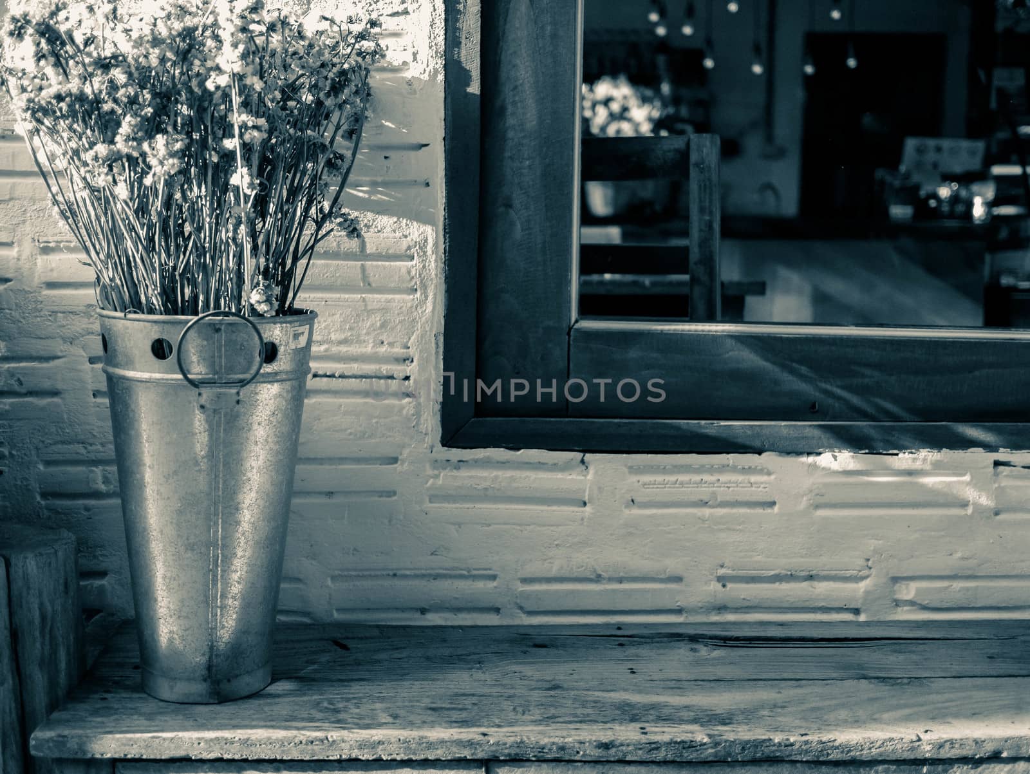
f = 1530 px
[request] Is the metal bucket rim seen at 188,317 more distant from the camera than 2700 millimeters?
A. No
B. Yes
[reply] A. No
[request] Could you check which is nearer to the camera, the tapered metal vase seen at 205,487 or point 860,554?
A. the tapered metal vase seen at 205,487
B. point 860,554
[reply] A. the tapered metal vase seen at 205,487
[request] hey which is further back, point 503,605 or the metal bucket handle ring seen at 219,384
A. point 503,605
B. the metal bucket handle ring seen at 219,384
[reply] A. point 503,605
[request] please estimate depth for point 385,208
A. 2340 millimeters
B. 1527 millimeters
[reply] B. 1527 millimeters
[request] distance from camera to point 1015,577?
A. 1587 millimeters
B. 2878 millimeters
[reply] A. 1587 millimeters
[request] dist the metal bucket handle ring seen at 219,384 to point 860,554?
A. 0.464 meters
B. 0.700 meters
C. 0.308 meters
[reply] B. 0.700 meters
